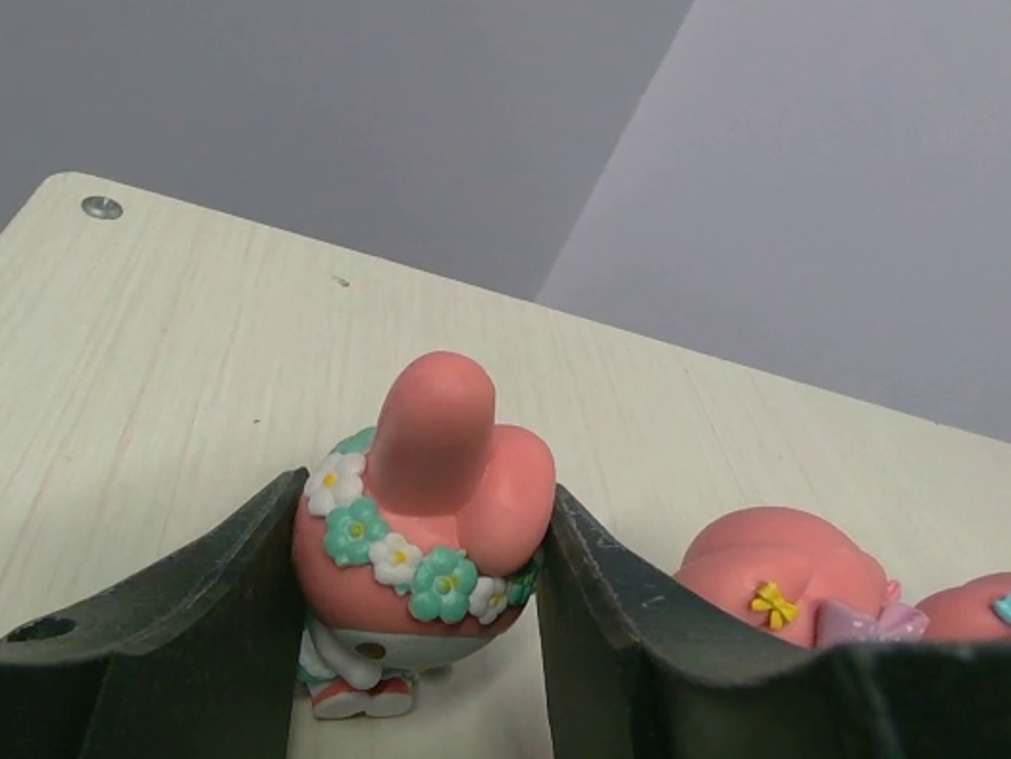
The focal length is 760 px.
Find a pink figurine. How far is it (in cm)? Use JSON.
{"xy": [424, 513], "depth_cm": 11.3}
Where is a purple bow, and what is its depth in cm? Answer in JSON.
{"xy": [838, 625], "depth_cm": 13.4}
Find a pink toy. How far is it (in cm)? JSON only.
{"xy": [1002, 605], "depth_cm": 16.7}
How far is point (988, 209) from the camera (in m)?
0.520
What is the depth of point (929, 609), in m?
0.178
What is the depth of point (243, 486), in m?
0.177
